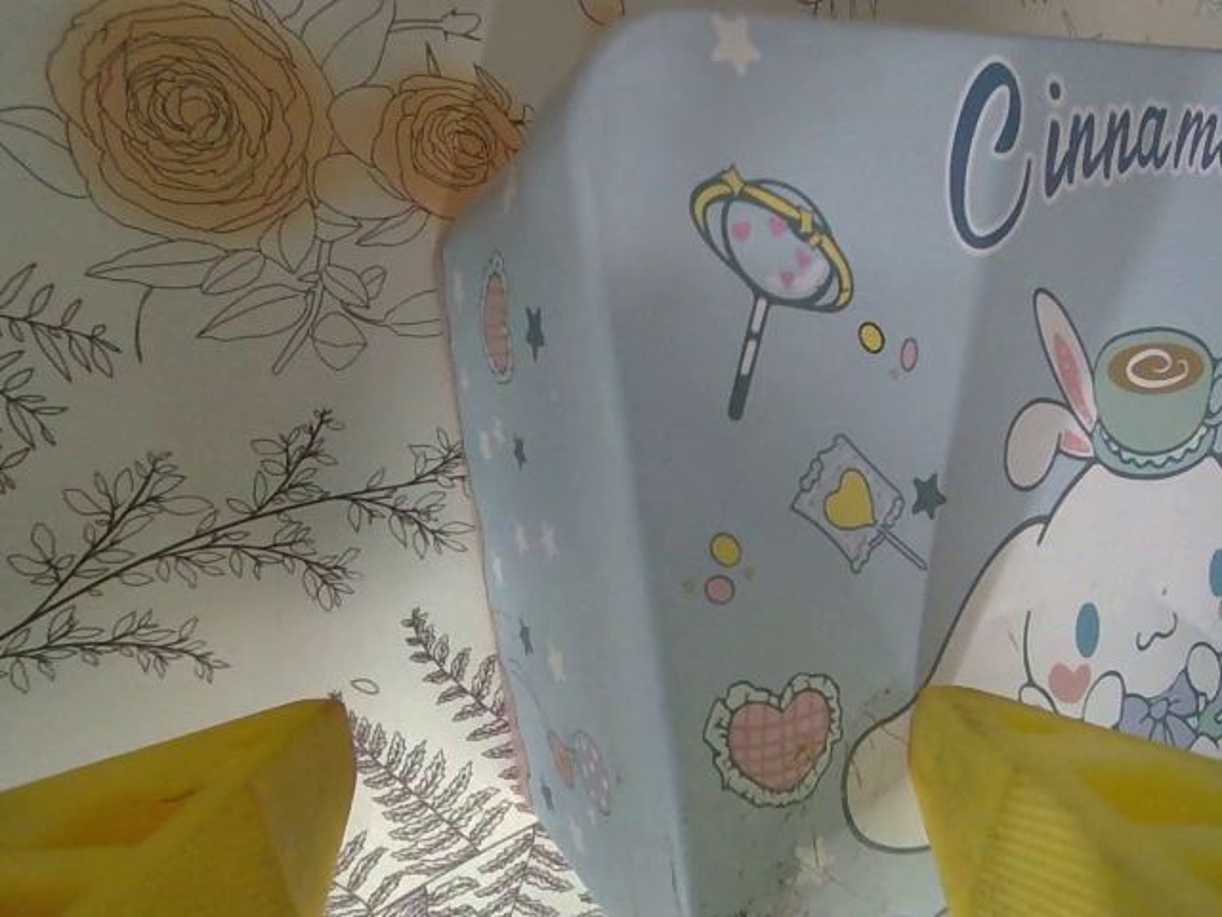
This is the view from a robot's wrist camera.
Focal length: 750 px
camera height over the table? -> 140 mm.
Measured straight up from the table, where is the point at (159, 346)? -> 0 mm.
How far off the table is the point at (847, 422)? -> 74 mm.
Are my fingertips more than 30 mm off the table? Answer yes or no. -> Yes.
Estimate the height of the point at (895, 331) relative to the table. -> 74 mm.
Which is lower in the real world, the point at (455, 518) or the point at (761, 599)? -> The point at (455, 518).
